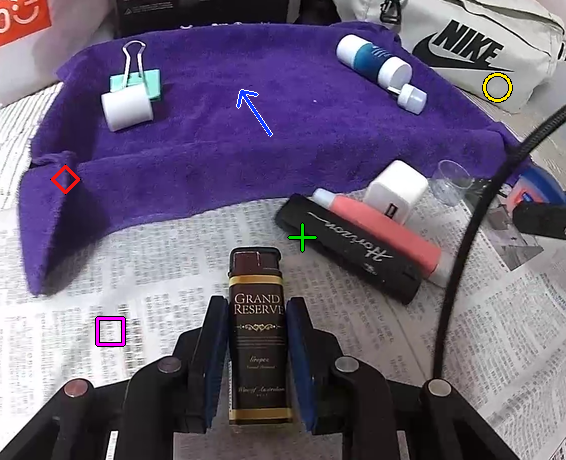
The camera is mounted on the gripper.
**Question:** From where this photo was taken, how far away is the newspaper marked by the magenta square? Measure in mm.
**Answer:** 115mm

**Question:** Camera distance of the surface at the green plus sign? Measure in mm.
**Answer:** 152mm

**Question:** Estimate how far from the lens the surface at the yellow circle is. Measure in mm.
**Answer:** 308mm

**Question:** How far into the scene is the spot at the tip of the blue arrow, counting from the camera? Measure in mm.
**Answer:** 233mm

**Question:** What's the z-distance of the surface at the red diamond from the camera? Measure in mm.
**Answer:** 111mm

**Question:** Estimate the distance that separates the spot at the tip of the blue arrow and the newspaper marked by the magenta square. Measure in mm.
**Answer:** 201mm

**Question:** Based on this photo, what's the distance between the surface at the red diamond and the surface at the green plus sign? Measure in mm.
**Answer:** 116mm

